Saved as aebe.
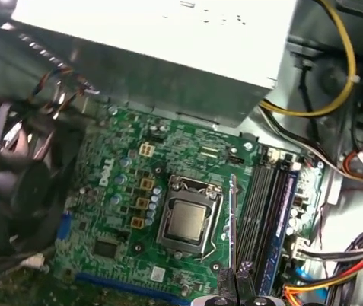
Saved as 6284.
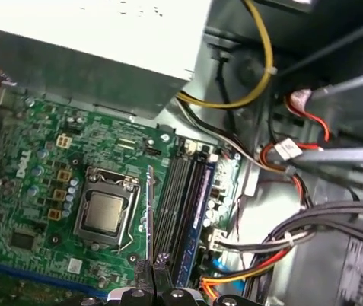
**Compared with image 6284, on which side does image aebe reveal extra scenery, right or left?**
Left.

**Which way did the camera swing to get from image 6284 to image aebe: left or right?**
Left.

